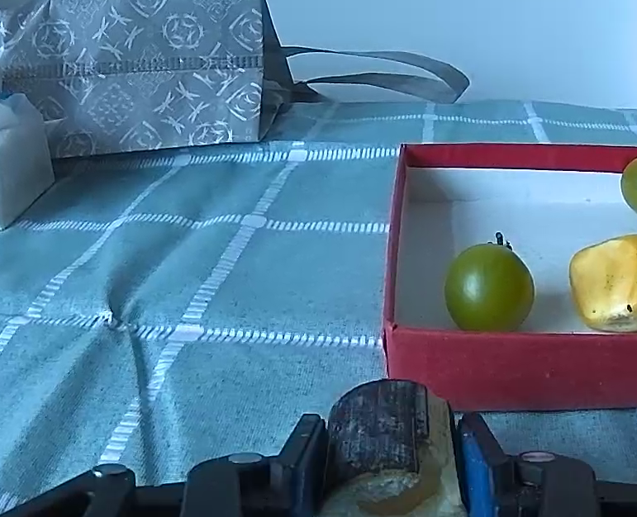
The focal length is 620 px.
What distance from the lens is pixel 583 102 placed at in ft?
2.202

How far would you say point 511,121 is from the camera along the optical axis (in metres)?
0.490

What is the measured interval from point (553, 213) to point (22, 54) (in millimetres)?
406

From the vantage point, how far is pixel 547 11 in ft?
2.082

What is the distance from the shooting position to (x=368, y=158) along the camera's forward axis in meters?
0.422

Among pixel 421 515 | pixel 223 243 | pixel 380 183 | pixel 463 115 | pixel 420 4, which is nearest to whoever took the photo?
pixel 421 515

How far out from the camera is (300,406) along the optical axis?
0.210 m

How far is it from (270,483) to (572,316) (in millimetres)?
176

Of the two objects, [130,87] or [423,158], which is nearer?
[423,158]

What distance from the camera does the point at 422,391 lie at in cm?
13.9

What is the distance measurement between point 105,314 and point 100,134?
229 millimetres

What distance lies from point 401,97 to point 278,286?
0.326m

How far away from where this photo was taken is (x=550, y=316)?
239 millimetres

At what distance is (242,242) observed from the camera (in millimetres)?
324

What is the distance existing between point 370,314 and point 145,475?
0.116 m

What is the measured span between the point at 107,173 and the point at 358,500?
15.13 inches

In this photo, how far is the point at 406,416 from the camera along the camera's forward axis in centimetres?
13.1

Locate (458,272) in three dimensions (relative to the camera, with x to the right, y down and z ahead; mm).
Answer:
(51, 5, 222)

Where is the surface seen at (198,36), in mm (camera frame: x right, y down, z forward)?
(-92, -165, 438)

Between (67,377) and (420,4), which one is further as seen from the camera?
(420,4)

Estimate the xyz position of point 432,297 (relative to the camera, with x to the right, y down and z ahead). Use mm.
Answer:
(48, 16, 256)

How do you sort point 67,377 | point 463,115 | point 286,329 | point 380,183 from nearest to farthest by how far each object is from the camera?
point 67,377 < point 286,329 < point 380,183 < point 463,115

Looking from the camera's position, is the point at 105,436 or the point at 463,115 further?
the point at 463,115
